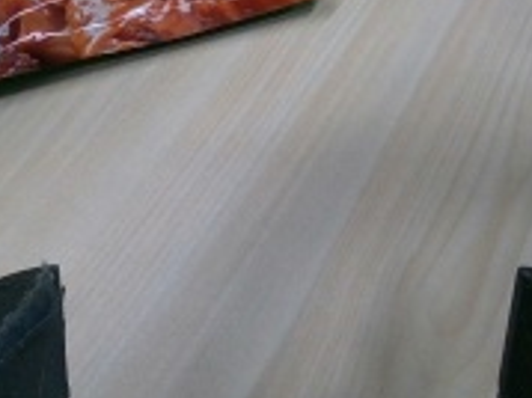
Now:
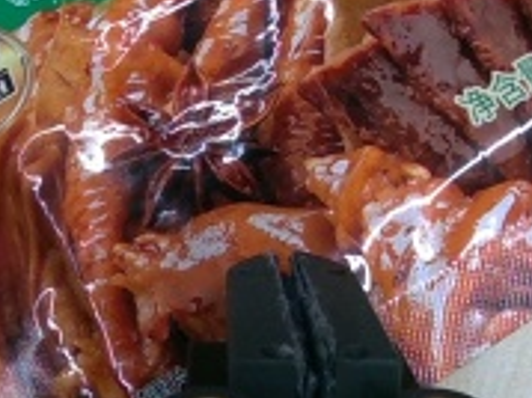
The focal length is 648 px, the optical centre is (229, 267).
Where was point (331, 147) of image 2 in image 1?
out of view
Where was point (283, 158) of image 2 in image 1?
out of view
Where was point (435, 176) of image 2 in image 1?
out of view
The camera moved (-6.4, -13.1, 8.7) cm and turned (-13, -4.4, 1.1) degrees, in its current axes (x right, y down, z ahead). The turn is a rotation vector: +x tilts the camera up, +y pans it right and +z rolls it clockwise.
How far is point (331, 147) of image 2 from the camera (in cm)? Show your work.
Match in image 1: out of view, so can't triangulate
Depth ≈ 11.4 cm
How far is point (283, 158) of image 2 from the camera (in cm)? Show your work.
Match in image 1: out of view, so can't triangulate
Depth ≈ 11.5 cm
